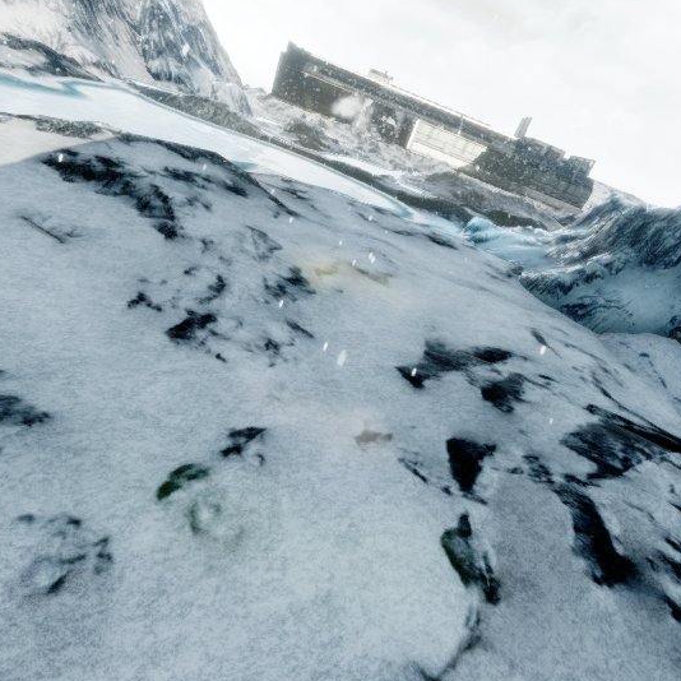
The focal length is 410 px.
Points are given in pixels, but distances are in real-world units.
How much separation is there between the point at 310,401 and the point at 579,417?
3452mm

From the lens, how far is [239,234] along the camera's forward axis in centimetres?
679

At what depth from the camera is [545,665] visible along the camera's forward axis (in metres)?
2.54

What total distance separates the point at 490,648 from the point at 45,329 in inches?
172

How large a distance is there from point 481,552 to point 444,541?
0.95 feet

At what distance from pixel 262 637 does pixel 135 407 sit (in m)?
1.94

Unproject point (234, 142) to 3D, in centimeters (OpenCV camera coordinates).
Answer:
(-479, -892, 1828)

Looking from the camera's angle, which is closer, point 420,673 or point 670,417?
point 420,673

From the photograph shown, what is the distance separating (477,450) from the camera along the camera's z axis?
13.3ft

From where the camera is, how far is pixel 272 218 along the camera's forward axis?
27.8 feet

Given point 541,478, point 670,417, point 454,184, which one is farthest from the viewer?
point 454,184

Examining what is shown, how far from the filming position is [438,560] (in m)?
2.88

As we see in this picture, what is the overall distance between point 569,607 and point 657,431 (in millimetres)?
3881

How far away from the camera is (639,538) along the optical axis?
3512mm

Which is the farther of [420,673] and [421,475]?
[421,475]

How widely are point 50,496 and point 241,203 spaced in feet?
23.1

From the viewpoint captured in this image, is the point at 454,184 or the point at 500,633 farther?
the point at 454,184

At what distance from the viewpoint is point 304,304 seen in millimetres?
5859

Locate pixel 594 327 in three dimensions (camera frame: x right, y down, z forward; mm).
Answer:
(6411, -346, 10310)

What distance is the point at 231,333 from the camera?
452 cm

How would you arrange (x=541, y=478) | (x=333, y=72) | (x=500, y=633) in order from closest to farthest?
(x=500, y=633), (x=541, y=478), (x=333, y=72)

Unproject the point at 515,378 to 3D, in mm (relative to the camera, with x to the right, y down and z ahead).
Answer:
(2408, 513, 5620)

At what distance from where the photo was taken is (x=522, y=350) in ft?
23.3
